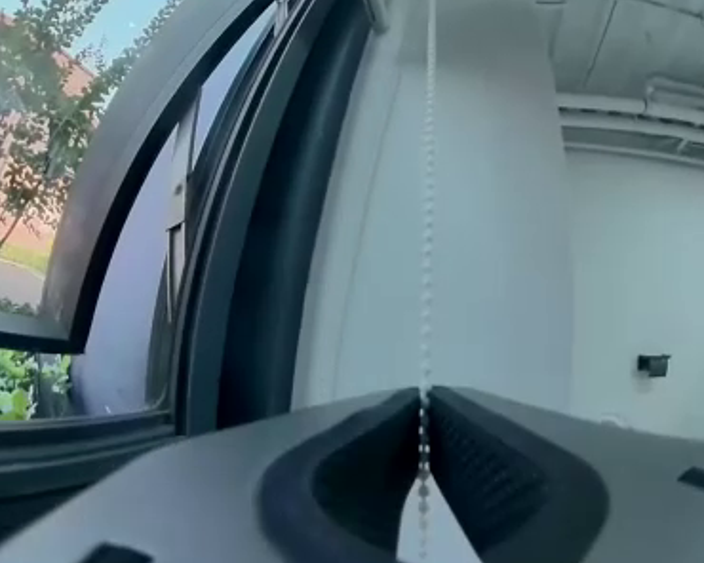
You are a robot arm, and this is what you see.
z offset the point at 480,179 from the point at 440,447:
13.0 centimetres
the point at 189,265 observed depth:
22.1 centimetres
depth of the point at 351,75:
29.4 centimetres
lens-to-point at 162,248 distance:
30.3 centimetres
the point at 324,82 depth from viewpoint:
27.5 centimetres
